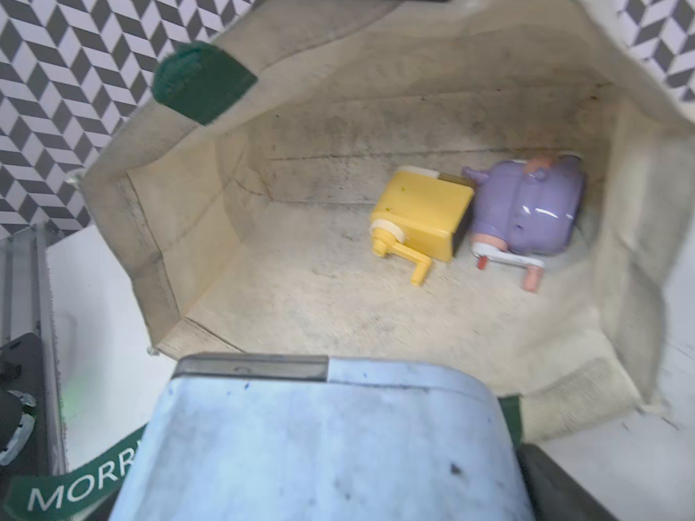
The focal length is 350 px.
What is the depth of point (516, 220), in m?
0.298
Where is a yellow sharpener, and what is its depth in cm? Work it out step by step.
Position in the image: (420, 218)
Opposite edges: (380, 199), (459, 244)
Span in the image = √((459 - 380)² + (244 - 199)²) = 91 px
Physical span ≈ 7.9 cm
Depth = focal length × physical span / span in the image = 350 × 7.9 / 91 = 30.4 cm
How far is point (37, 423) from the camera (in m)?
0.294
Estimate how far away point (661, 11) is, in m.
0.411
